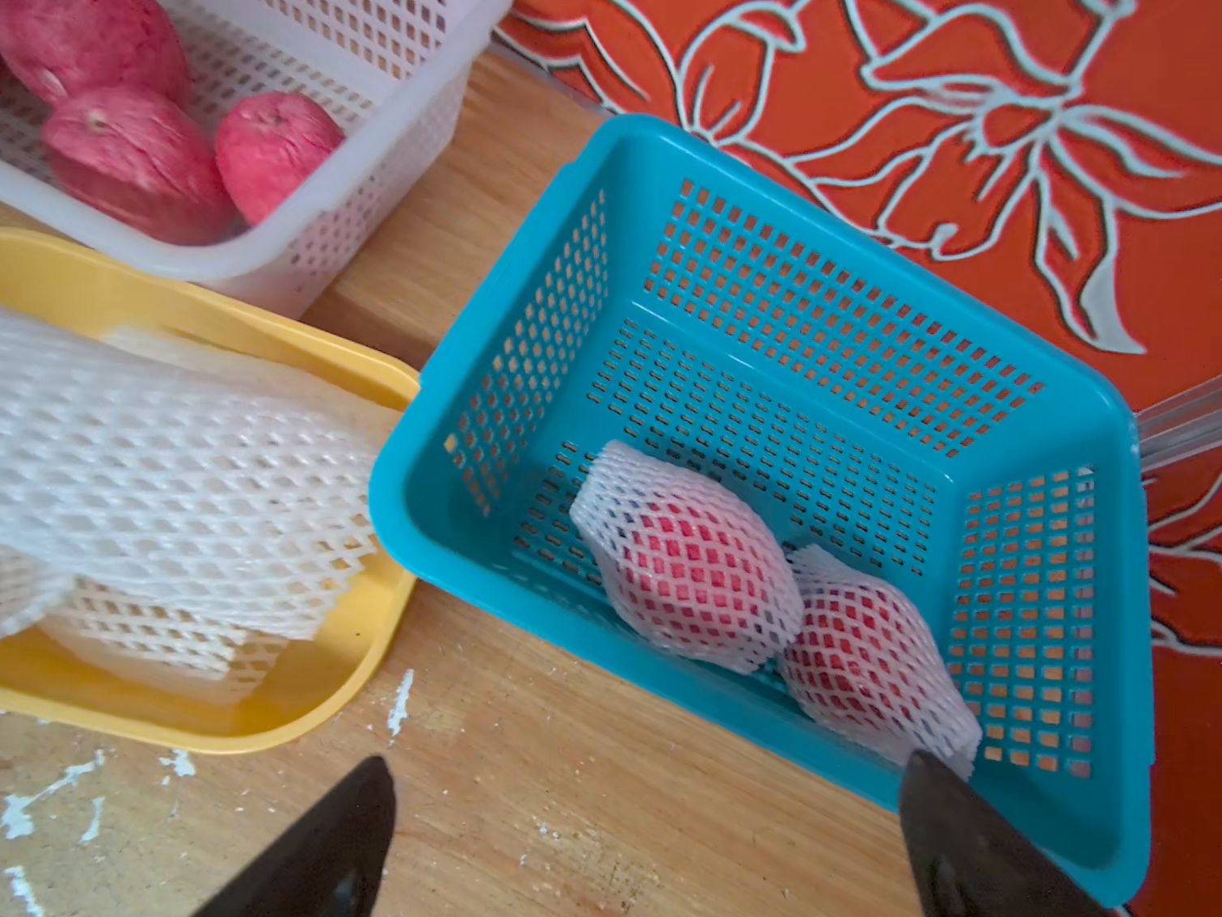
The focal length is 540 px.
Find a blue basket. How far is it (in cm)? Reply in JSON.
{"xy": [814, 276], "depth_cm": 32.9}
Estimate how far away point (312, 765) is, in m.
0.253
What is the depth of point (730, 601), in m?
0.254
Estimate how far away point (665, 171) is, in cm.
30.9
